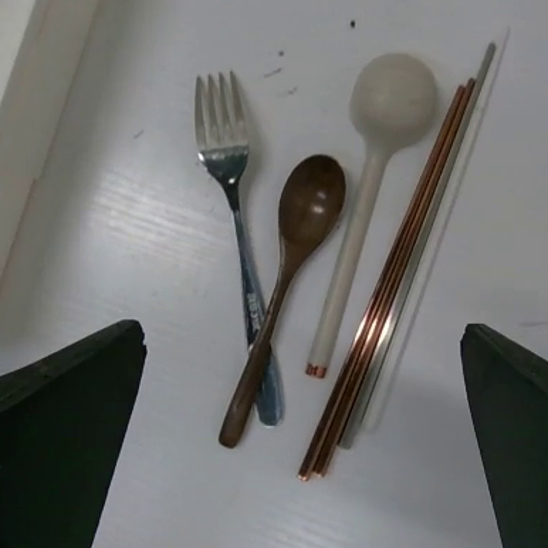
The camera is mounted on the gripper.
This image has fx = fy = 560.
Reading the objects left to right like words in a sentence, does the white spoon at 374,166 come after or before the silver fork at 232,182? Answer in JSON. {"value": "after"}
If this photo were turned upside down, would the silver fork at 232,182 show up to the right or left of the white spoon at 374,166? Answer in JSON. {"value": "right"}
